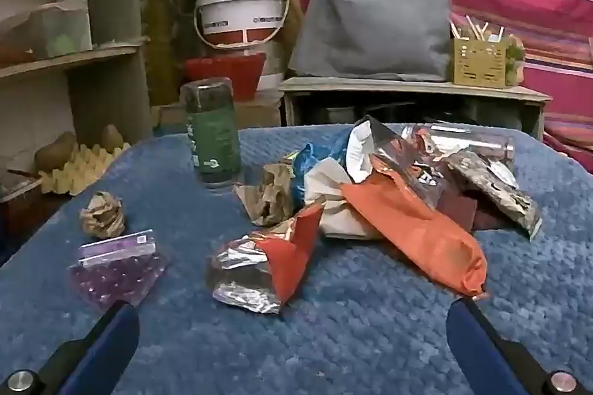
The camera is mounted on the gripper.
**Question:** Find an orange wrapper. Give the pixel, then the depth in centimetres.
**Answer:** <417, 231>, 26.8 centimeters

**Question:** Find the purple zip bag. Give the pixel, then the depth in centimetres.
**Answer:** <118, 268>, 27.3 centimeters

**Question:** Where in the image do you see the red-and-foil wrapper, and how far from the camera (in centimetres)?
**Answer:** <266, 268>, 21.5 centimeters

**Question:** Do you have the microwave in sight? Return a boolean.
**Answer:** False

